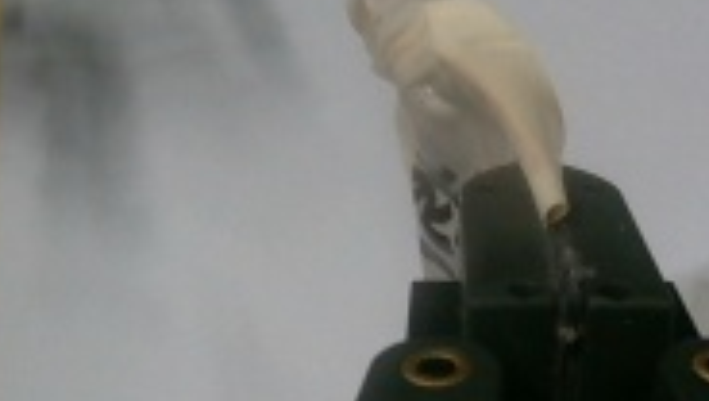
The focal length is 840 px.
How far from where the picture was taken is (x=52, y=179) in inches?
15.37

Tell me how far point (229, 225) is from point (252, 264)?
26 mm

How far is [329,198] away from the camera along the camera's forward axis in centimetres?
34.2

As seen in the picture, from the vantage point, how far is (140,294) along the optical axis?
0.327 metres

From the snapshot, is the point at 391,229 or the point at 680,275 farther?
the point at 391,229

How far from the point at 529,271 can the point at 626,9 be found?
0.341m

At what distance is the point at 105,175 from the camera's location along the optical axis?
1.265 feet

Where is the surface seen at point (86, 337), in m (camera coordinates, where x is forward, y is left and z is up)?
(0.317, 0.096, -0.050)

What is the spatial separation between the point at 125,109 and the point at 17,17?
0.139m

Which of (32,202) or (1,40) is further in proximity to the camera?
(1,40)

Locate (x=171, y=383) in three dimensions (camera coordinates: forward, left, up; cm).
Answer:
(29.3, 6.1, -6.2)

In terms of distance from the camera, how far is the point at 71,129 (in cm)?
41.8

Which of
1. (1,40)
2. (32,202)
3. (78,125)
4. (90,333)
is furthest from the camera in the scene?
(1,40)

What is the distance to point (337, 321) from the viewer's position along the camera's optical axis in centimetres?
29.5

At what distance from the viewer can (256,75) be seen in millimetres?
417

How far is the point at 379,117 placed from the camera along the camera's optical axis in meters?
0.372

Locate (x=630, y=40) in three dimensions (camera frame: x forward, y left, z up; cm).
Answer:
(37.5, -12.7, 7.4)

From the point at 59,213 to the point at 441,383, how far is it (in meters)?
0.330

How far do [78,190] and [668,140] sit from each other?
9.90 inches

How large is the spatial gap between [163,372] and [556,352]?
23.8 centimetres

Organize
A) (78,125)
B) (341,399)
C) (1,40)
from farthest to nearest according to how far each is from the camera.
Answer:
(1,40) > (78,125) > (341,399)

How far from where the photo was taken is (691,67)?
13.85 inches

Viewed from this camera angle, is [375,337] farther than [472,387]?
Yes
